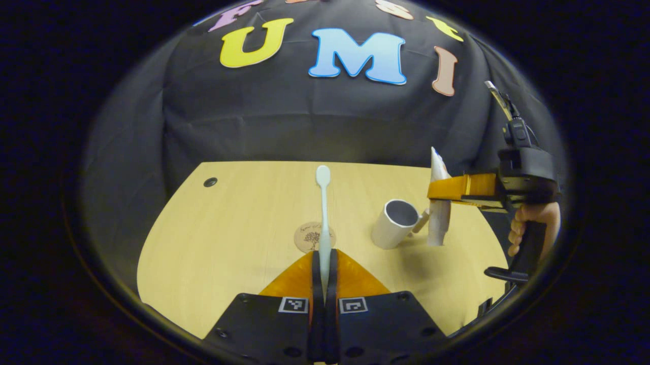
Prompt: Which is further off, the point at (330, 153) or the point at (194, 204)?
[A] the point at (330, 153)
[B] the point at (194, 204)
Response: A

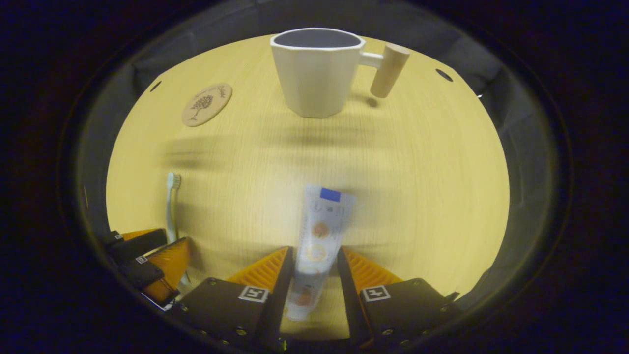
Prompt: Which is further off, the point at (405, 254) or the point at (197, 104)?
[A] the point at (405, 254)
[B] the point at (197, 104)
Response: B

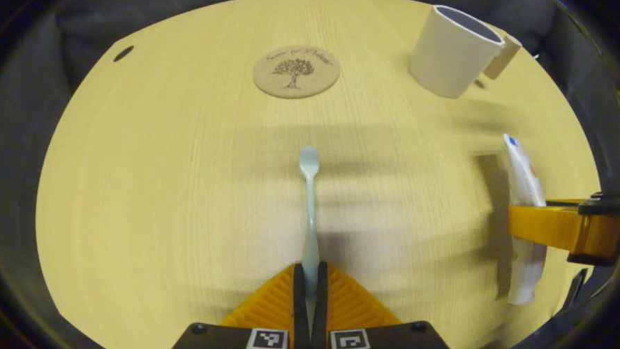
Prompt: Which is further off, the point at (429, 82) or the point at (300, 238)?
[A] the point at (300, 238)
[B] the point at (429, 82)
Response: B

